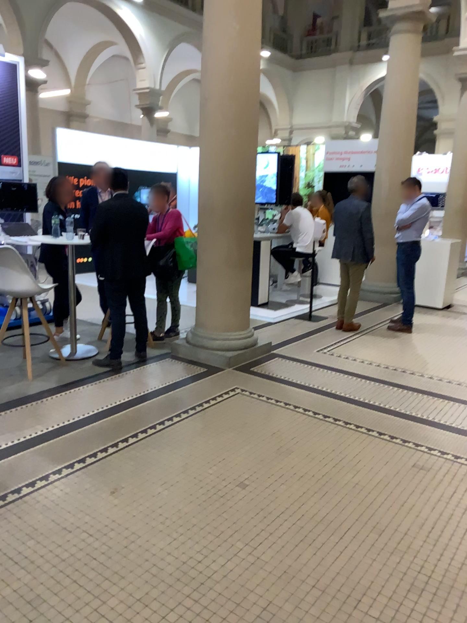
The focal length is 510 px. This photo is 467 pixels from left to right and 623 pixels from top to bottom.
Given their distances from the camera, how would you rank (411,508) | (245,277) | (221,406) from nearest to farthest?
(411,508)
(221,406)
(245,277)

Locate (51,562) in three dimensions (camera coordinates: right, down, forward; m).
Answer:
(-0.76, 1.05, 2.14)

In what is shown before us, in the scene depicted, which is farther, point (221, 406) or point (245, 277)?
point (245, 277)

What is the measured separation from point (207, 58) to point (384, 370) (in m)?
3.14

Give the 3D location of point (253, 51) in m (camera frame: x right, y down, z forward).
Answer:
(0.16, -2.19, 4.37)

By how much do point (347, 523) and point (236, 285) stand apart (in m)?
2.67

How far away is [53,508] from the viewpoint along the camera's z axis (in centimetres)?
249

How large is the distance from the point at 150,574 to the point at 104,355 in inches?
112

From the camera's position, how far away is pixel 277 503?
2.59 meters

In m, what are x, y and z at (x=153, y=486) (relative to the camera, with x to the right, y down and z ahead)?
(-0.43, 0.93, 2.69)

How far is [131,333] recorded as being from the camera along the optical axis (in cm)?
465

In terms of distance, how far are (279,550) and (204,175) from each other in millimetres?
3260

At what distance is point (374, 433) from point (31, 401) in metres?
2.43

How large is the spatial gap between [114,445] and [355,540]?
4.94 ft

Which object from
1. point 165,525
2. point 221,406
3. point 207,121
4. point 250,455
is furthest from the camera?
point 207,121

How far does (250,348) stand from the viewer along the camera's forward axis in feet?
16.1

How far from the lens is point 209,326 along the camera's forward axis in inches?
190

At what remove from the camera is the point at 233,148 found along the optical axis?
14.6ft

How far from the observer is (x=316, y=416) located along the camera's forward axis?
12.1ft

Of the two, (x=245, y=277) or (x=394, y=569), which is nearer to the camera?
(x=394, y=569)

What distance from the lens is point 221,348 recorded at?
15.6 ft

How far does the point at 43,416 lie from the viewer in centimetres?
349

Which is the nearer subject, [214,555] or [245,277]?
[214,555]
